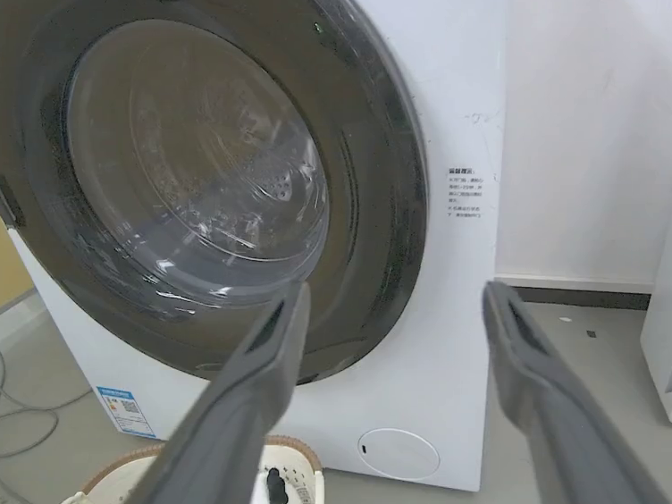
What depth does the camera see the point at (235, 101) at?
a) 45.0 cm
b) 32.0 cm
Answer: a
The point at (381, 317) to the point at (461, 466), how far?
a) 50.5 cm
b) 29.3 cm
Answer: b
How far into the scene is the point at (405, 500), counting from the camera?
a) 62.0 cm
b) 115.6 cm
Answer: a
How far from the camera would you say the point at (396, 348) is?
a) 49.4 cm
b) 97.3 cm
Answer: a
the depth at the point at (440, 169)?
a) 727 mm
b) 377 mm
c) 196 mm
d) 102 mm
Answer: b
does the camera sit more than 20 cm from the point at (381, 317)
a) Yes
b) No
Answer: a
